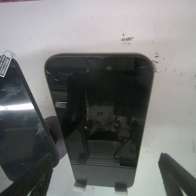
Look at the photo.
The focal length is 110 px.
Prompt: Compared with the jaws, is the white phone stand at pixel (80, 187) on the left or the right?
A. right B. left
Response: B.

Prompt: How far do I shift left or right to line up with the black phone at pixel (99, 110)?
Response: Left 4 millimeters

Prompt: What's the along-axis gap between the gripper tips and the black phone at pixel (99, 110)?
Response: 11 millimeters

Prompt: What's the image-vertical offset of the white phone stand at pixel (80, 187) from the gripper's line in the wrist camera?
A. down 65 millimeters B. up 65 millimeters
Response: A.

